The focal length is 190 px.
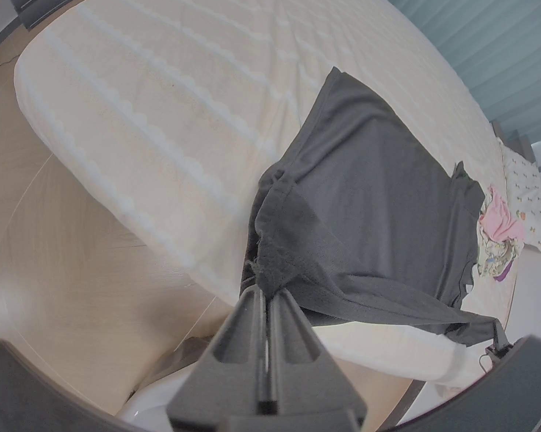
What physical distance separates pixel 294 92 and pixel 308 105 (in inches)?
1.06

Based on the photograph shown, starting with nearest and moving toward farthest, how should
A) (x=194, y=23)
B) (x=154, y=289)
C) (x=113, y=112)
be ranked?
(x=113, y=112)
(x=194, y=23)
(x=154, y=289)

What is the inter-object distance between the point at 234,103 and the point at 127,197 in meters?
0.167

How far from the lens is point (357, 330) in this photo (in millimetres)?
238

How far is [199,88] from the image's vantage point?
0.196 meters

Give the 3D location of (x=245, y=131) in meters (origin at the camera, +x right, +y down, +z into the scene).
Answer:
(-0.030, -0.100, 0.210)

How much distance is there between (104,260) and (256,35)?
0.715 metres

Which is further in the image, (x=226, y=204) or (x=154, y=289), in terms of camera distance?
(x=154, y=289)

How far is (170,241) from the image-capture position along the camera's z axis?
18.5 cm

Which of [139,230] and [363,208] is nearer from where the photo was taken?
[139,230]

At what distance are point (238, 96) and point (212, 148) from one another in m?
0.082

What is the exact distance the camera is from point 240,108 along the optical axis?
21.1 cm

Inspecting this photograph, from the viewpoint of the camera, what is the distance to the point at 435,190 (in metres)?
0.318

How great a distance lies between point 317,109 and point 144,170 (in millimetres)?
237

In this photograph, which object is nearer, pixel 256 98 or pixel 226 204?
pixel 226 204

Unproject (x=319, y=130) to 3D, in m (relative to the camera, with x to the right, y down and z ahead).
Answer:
(0.067, -0.114, 0.238)

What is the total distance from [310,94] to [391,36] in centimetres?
54.9

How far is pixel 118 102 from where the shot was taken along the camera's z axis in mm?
163

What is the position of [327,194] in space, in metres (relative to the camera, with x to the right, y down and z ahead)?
(0.069, -0.025, 0.226)

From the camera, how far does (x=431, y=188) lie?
1.029 ft

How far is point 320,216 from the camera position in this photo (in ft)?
0.724

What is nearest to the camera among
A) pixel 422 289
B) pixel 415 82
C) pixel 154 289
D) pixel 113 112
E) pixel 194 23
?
pixel 113 112

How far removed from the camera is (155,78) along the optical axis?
17.9 centimetres
